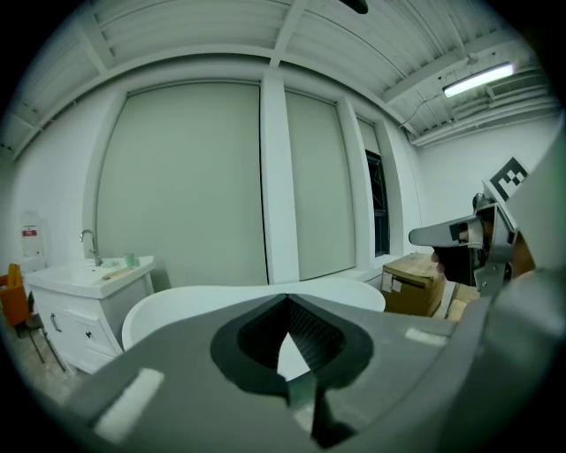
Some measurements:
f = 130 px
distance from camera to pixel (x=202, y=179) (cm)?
87.3

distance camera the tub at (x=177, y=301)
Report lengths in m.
0.540

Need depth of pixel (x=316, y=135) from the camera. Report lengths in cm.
121.3

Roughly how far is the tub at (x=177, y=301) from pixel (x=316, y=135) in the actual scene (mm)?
1750

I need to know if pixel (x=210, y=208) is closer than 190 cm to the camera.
Yes.

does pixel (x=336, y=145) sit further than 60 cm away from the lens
Yes.

